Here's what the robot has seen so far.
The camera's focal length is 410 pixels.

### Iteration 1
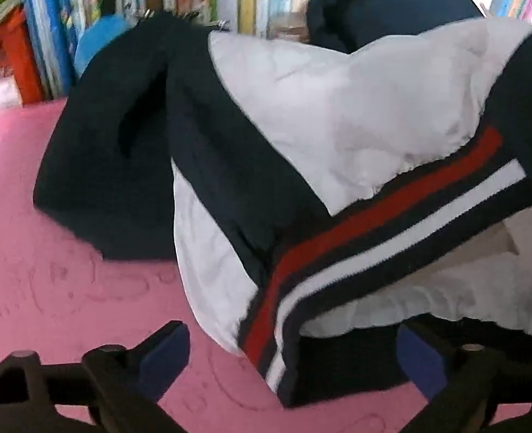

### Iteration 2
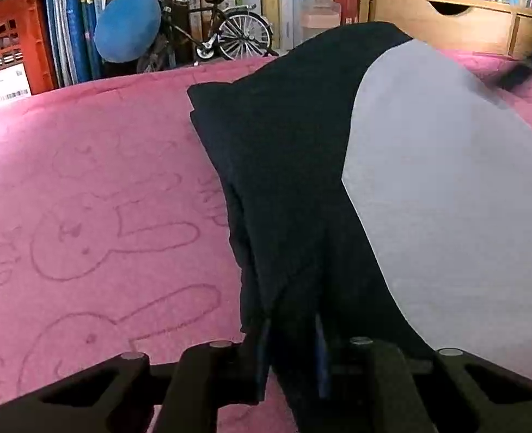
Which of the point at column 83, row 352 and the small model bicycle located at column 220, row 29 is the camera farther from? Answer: the small model bicycle located at column 220, row 29
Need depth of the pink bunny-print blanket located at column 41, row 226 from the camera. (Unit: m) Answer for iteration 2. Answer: 0.233m
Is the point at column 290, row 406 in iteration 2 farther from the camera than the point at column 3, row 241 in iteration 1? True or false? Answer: false
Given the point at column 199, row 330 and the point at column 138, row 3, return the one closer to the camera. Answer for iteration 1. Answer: the point at column 199, row 330
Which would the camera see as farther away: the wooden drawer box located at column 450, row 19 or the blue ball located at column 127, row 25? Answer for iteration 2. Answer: the wooden drawer box
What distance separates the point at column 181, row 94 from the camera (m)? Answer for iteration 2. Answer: 0.354m
